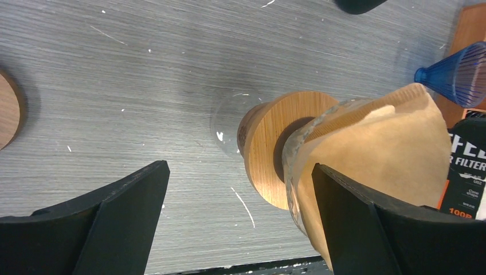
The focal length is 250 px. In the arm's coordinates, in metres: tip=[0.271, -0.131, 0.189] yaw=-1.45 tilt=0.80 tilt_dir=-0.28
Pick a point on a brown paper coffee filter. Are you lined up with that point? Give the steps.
Brown paper coffee filter: at (381, 142)
Going straight down, the gripper lands at: (188, 133)
Error right in the image ≈ 0.069 m
Error up in the image ≈ 0.018 m (measured parallel to the ground, though from here the point appears below the landing spot)
Image right, in the arm's axes = (cos(yaw), sin(yaw)) = (cos(-1.45), sin(-1.45)) = (0.121, -0.993)
Image up, in the arm's axes = (-sin(yaw), cos(yaw)) = (0.993, 0.121)
Move = error right · image right + error up · image up = 0.069 · (0.121, -0.993) + 0.018 · (0.993, 0.121) = (0.026, -0.066) m
Target = tip + move = (0.271, -0.131) + (0.026, -0.066) = (0.297, -0.197) m
Distance to move = √(0.026² + (-0.066)²) = 0.071 m
Lined up (within 0.02 m)? 0.071 ≥ 0.02, so no
